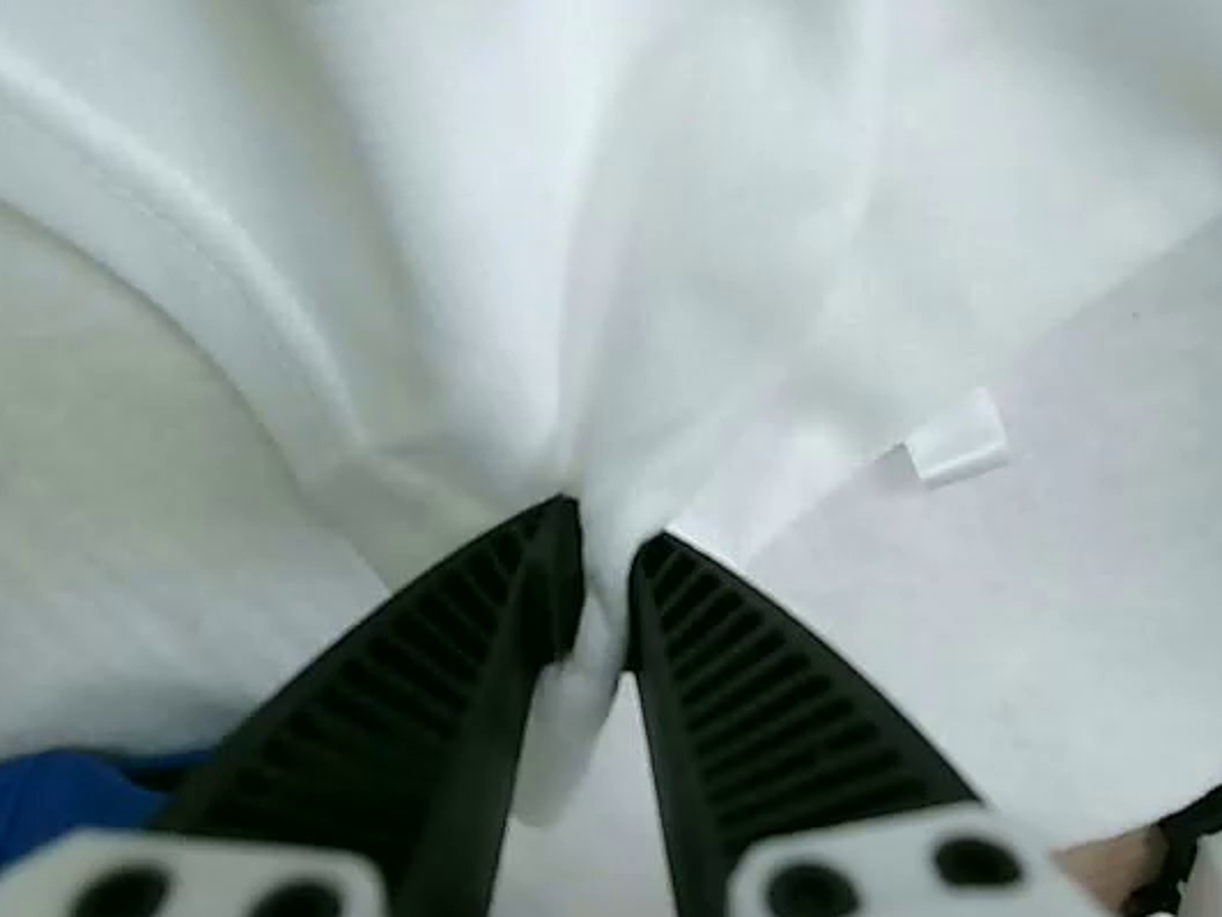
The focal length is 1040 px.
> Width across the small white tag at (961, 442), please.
~0.5 in
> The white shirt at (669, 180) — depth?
~5.6 in
